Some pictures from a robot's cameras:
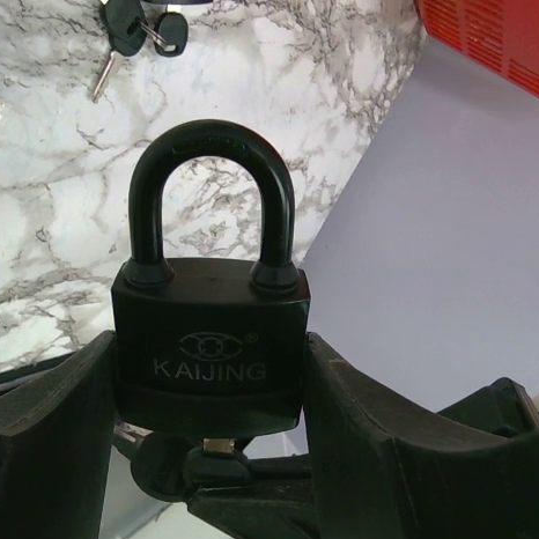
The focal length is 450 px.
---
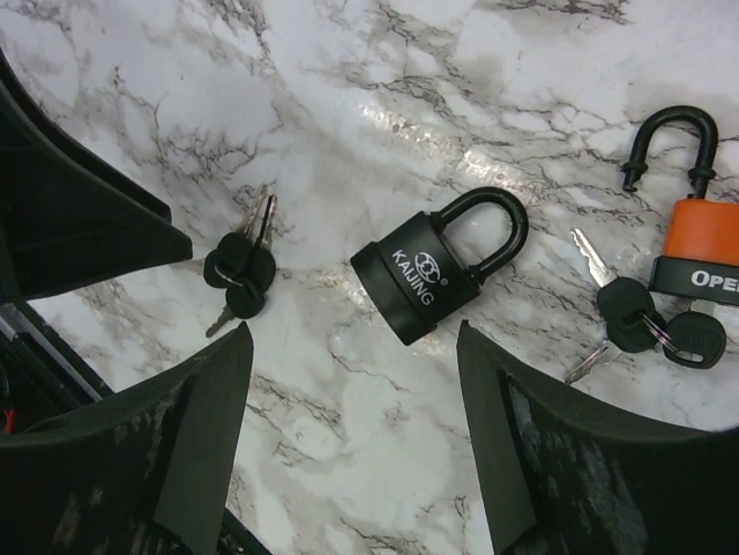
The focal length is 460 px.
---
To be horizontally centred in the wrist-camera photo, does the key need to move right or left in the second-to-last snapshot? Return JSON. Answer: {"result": "right"}
